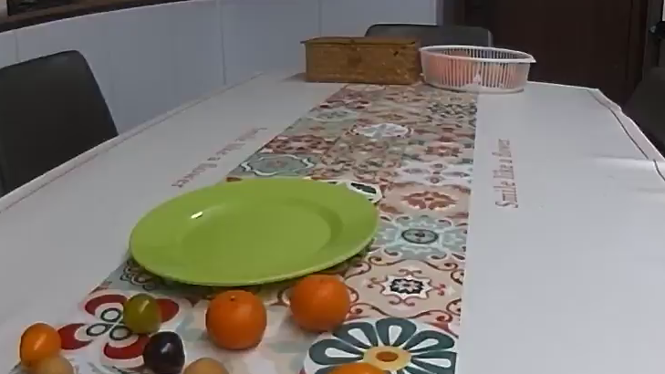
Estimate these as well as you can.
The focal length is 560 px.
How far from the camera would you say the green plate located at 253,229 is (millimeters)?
518 mm

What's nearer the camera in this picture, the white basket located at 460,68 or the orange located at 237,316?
The orange

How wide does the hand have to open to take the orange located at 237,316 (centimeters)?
3.9 cm

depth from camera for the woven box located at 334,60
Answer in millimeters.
1236 mm

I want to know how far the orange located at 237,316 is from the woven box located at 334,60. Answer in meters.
1.024 m

